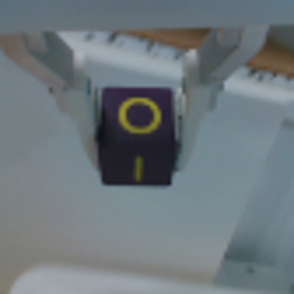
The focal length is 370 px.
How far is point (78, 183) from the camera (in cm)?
28.9
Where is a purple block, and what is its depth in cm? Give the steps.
Location: (141, 145)
Opposite edges: (99, 136), (173, 136)
Size in pixels = 173 - 99 = 74 px
Actual size ~ 3.2 cm
Distance from the camera = focal length * actual size / size in pixels = 370 * 3.2 / 74 = 16.0 cm
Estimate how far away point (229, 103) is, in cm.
26.7
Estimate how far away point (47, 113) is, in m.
0.26
